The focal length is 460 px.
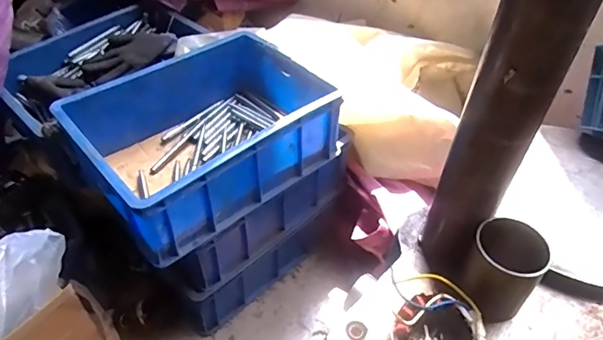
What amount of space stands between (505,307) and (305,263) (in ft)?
1.933

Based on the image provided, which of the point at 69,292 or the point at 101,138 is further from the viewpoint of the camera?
the point at 101,138

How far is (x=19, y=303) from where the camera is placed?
24.82 inches

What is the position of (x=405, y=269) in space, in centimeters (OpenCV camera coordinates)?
(11.6, 11.1, 51.7)

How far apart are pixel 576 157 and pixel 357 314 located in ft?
1.248

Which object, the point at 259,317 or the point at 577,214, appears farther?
the point at 259,317

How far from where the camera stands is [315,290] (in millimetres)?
919

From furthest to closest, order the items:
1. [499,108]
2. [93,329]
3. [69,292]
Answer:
[93,329], [69,292], [499,108]

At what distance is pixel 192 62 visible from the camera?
854 mm

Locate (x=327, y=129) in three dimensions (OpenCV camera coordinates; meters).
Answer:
(0.045, -0.070, 0.811)

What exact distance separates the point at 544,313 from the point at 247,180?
0.440m

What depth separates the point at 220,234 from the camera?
75.2cm

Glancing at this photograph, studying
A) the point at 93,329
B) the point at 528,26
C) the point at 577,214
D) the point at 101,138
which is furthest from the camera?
the point at 101,138

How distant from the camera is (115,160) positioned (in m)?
0.833

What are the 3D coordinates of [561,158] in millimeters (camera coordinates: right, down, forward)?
(349, -15, 624)

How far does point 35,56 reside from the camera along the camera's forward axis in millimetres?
962

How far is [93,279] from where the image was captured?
94.7 cm

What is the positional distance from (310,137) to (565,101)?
540 millimetres

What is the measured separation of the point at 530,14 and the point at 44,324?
656 mm

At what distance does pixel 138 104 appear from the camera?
2.740ft

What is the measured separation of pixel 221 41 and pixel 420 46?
1.298ft

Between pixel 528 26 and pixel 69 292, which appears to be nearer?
pixel 528 26

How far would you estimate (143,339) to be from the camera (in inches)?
34.56
